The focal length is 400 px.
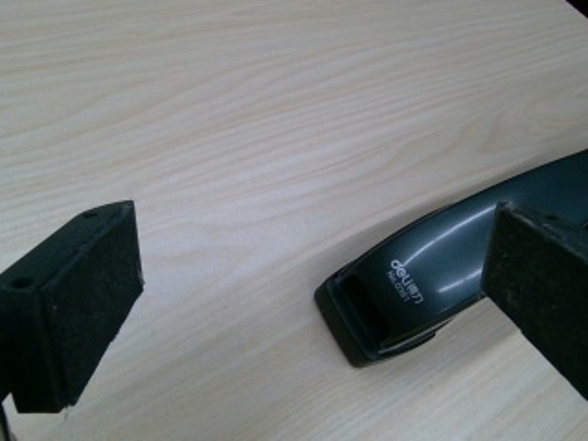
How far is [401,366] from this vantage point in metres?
0.20

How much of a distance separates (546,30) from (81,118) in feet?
1.53

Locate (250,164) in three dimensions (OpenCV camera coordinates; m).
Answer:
(-0.027, -0.034, 0.245)

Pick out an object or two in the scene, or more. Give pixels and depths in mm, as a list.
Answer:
- stapler (436,267): 180 mm

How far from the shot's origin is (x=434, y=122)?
1.009 feet

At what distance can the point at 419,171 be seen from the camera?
10.90 inches

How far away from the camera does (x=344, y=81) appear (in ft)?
1.00

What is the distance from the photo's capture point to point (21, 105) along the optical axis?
22.7cm

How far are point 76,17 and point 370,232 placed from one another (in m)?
0.25

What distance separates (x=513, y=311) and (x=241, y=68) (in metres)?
0.25

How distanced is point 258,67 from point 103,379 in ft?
0.74

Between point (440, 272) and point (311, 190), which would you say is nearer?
point (440, 272)

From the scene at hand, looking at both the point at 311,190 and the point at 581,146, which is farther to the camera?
the point at 581,146

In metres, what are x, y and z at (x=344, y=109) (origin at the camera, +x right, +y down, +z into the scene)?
(0.037, -0.081, 0.290)

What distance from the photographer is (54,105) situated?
0.23 meters

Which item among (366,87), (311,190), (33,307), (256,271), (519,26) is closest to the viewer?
(33,307)

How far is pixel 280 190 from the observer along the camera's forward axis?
0.789 feet

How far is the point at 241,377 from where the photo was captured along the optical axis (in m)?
0.18
